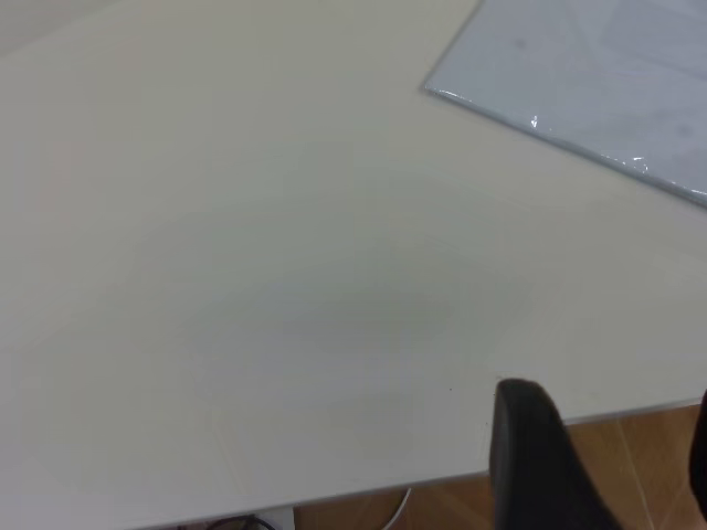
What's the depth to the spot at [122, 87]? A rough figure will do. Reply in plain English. The estimated depth of the spot at [122, 87] from the camera is 603 millimeters.
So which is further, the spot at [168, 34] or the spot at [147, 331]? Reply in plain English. From the camera's viewpoint, the farther of the spot at [168, 34] and the spot at [147, 331] is the spot at [168, 34].
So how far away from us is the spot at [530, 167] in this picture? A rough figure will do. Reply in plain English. From the lens, the spot at [530, 167] is about 545 millimeters away.
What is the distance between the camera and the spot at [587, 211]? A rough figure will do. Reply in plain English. In camera coordinates, the spot at [587, 211] has a depth of 525 millimeters.
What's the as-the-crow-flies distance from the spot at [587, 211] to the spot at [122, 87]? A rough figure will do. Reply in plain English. distance from the spot at [587, 211] to the spot at [122, 87] is roughly 410 millimeters
